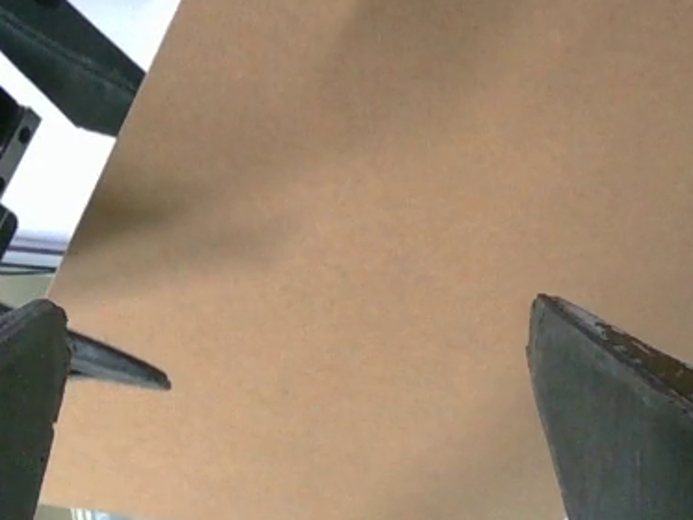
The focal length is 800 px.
Prompt: Depth reading at the spot at pixel 491,26 in centimeters? Round it.
Response: ~22 centimeters

Prompt: How far does the camera sit from the spot at pixel 398,175 in centimeters? Round it.
Response: ~25 centimeters

Prompt: Is the spot at pixel 686,158 less than 17 centimeters away from where the picture was taken? Write 1 for yes and 0 for no.
Response: 0

Prompt: camera to the spot at pixel 634,303 distance pls
Answer in centimeters. Round it.
Response: ~32 centimeters

